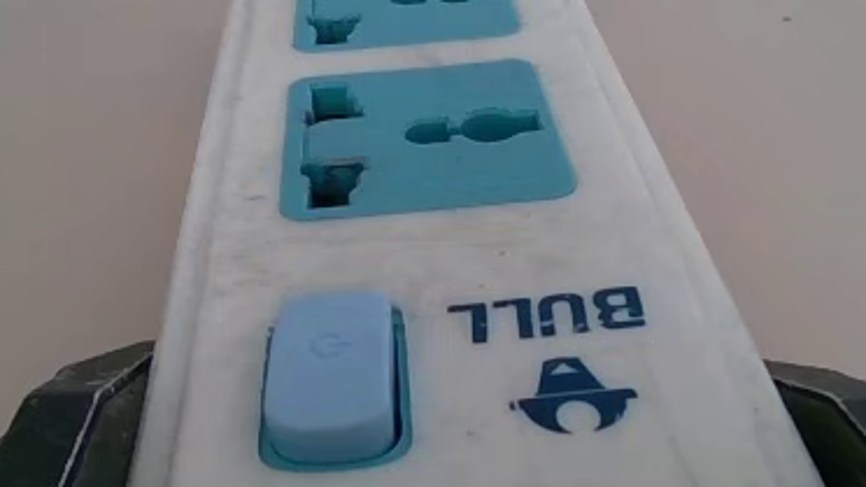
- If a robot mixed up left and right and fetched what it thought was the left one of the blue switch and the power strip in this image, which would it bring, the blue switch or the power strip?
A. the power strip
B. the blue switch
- A
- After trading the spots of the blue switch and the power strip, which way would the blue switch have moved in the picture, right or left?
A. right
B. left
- A
